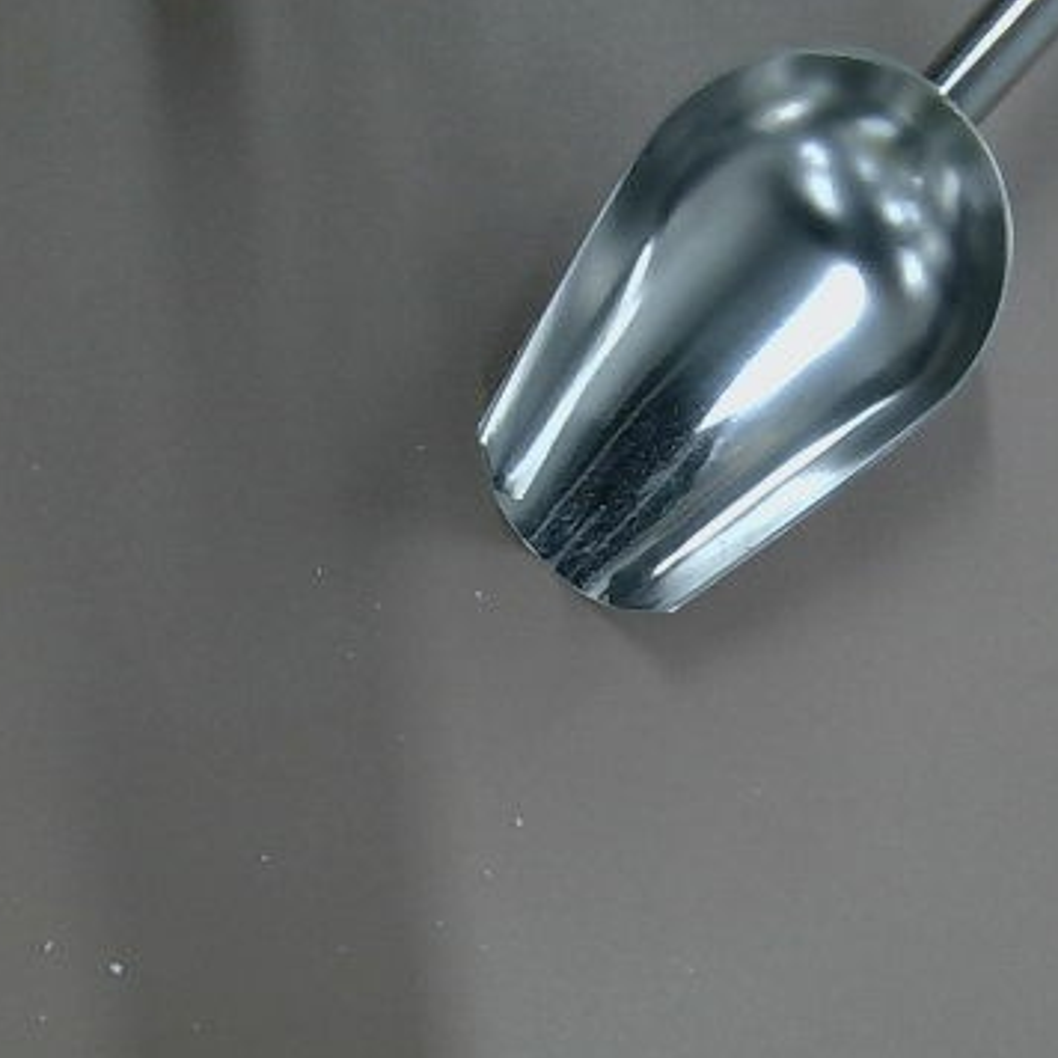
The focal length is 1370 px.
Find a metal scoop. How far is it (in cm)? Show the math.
Pixel: (780, 292)
Edge pixels: (638, 163), (962, 379)
Span in the image = √((962 - 638)² + (379 - 163)²) = 389 px
True span ≈ 9.6 cm
Depth = focal length · true span / span in the image = 1370 · 9.6 / 389 = 33.8 cm
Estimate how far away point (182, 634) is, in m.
0.38
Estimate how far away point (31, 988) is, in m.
0.38
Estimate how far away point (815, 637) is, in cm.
37.3
